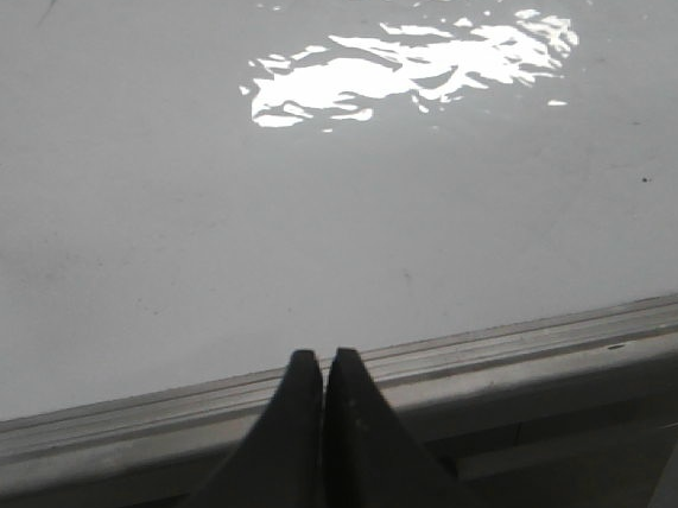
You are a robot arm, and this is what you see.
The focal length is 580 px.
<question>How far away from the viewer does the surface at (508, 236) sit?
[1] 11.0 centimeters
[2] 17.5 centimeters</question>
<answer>[2]</answer>
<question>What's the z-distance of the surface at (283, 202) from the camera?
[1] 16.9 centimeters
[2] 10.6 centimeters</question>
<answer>[1]</answer>
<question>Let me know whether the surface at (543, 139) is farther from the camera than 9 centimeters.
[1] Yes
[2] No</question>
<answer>[1]</answer>
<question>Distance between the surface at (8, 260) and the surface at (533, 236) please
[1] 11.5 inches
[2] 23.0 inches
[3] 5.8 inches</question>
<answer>[3]</answer>
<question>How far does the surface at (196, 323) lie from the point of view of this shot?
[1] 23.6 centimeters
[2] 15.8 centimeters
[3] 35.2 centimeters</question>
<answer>[2]</answer>
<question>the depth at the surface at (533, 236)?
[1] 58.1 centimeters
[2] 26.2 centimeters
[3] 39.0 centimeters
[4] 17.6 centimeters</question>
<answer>[4]</answer>
